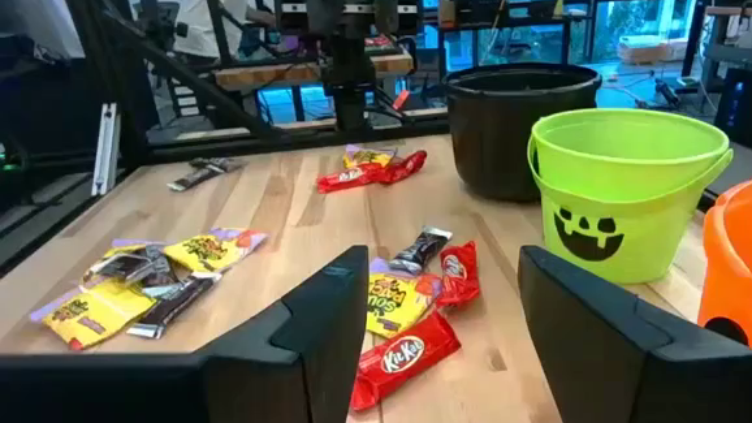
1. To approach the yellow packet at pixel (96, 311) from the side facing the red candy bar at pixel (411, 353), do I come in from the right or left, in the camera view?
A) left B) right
B) right
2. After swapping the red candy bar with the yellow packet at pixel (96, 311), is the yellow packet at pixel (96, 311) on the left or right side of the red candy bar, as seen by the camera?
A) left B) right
B) right
